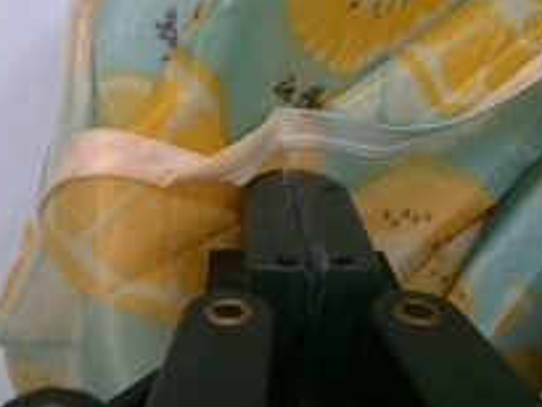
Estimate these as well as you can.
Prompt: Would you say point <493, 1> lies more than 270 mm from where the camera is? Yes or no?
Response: No.

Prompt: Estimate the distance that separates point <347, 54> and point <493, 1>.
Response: Around 33 mm, point to point.

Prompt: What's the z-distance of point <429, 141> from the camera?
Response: It's about 112 mm away.

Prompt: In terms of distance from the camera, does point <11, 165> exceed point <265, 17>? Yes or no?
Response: Yes.

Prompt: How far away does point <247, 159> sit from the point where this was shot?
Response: Approximately 104 mm.

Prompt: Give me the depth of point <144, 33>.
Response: It's 113 mm away.

